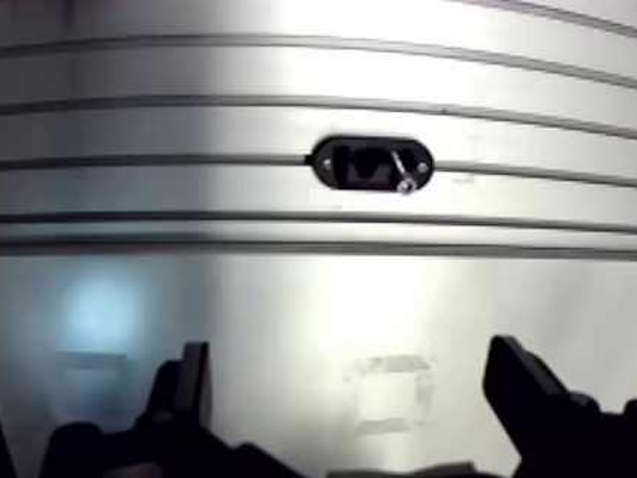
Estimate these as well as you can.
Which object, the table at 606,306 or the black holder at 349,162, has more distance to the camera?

The more distant is the table.

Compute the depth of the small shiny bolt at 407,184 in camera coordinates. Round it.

Its depth is about 46 centimetres.

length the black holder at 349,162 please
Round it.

It's about 11 centimetres long.

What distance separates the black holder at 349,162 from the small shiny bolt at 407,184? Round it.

I'd say 5 centimetres.

